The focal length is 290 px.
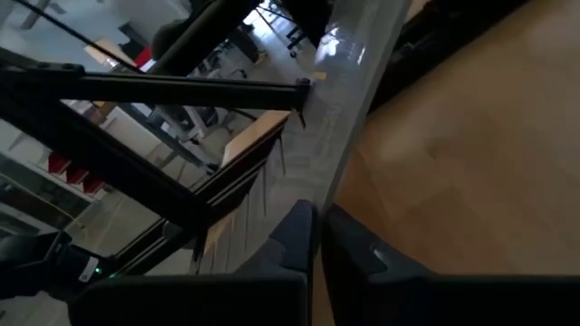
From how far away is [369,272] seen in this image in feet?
0.198

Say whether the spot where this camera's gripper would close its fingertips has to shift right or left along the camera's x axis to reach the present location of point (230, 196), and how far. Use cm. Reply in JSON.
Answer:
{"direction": "left", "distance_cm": 8.1}

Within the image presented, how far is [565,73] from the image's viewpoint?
0.172 metres

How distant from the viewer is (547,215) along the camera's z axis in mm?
134

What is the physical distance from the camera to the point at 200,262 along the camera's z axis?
316 millimetres

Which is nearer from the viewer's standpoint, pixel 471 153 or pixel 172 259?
pixel 471 153

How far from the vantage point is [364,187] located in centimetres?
22.3

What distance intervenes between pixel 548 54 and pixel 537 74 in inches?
0.72

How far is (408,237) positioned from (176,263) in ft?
0.983

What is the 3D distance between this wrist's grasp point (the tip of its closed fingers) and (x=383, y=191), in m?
0.114

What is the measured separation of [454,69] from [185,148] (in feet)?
7.672

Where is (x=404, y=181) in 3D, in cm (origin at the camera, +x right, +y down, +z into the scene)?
(7.7, 1.2, 20.2)

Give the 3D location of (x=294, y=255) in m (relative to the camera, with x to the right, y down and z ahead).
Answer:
(0.000, 0.021, 0.066)

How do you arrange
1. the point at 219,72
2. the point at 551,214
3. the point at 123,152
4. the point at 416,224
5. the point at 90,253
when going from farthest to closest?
1. the point at 219,72
2. the point at 90,253
3. the point at 123,152
4. the point at 416,224
5. the point at 551,214

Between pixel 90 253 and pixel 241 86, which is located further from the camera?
pixel 90 253

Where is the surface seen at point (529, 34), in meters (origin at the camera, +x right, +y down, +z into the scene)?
(0.170, -0.093, 0.209)

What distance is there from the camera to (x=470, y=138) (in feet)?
0.615

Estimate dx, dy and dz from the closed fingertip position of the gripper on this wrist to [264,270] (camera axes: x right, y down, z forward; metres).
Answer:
(-0.016, 0.003, -0.049)

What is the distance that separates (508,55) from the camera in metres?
0.210

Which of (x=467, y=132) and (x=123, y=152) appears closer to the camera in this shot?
(x=467, y=132)

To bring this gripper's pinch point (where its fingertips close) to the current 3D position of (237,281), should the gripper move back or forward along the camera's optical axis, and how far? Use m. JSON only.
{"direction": "back", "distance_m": 0.074}

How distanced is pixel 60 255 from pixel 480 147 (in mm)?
539

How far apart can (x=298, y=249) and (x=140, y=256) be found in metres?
0.411

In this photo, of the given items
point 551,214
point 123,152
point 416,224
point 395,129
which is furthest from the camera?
point 123,152

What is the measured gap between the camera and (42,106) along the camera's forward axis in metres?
0.261

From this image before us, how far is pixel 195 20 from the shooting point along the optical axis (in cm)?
61.7

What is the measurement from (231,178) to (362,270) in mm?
310
